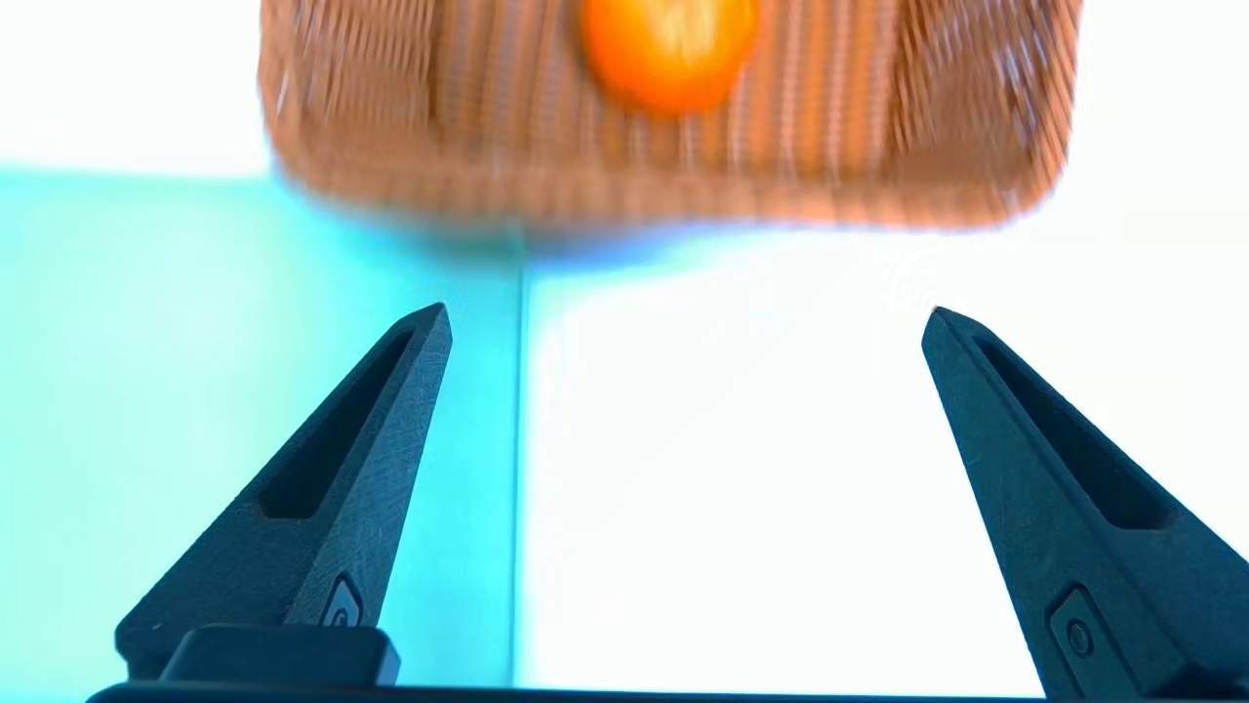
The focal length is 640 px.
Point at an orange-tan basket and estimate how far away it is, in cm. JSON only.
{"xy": [891, 123], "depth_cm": 31.4}
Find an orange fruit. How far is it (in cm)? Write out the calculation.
Location: (669, 47)
Edges: (587, 58), (746, 58)
Size in the image = 746 - 587 = 159 px
Actual size ~ 7.7 cm
Depth = focal length * actual size / size in the image = 640 * 7.7 / 159 = 31.0 cm
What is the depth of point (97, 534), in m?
0.310
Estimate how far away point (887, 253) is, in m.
0.320
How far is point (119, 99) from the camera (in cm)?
31.7
